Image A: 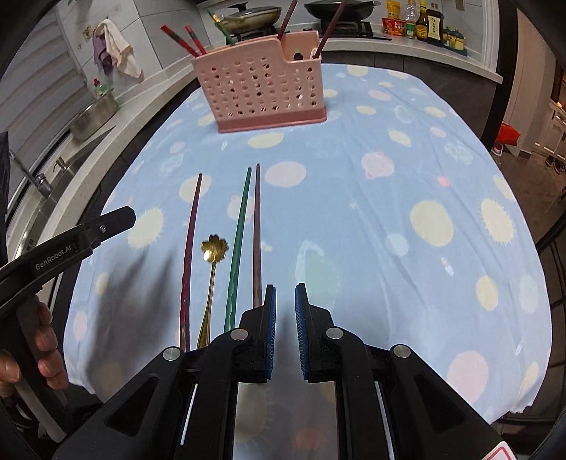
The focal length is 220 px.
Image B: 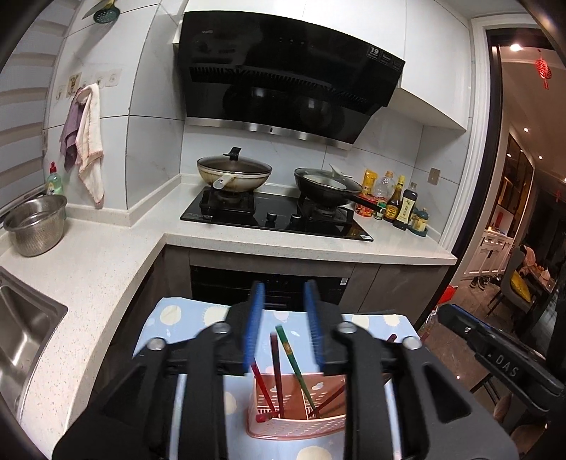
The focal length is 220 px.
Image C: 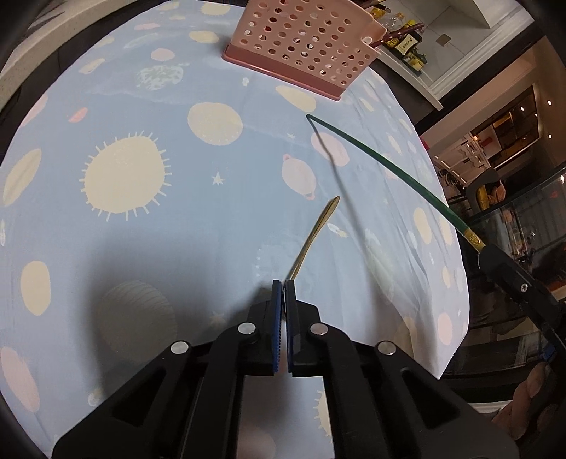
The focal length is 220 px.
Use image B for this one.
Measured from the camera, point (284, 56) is 24 inches away.
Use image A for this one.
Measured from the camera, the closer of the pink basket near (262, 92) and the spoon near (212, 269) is the spoon.
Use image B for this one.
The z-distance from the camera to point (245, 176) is 31 inches.
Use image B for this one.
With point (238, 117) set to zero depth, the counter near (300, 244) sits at -9 inches.
